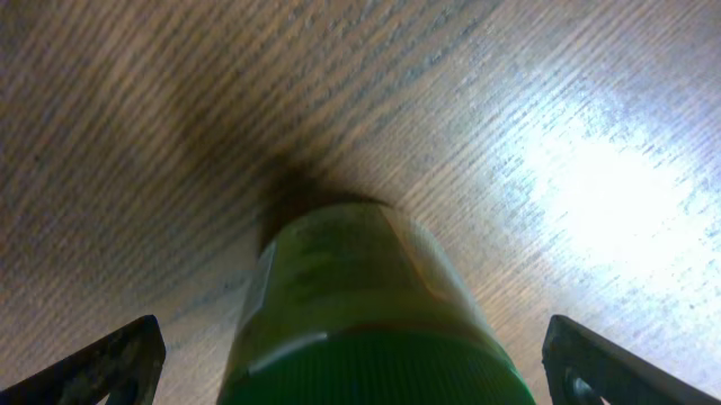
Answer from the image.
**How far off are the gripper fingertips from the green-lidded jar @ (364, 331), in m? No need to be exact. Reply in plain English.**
The distance from the fingertips to the green-lidded jar @ (364, 331) is 0.04 meters.

